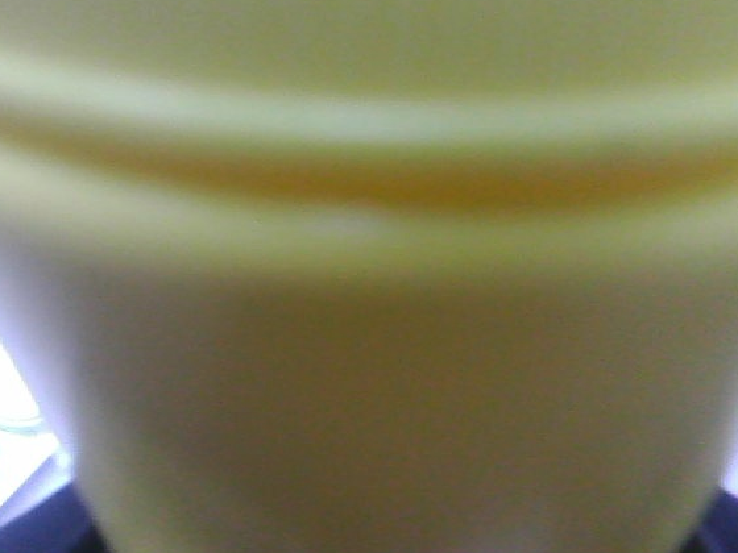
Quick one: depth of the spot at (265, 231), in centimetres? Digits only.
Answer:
13.4
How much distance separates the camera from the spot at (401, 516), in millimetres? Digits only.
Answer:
65
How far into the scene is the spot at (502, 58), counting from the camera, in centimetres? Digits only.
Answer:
15.9
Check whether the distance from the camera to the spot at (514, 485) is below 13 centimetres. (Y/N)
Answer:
Y
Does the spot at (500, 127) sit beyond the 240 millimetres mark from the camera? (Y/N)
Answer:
N
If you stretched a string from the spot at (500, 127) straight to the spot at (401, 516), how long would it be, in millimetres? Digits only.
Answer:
109
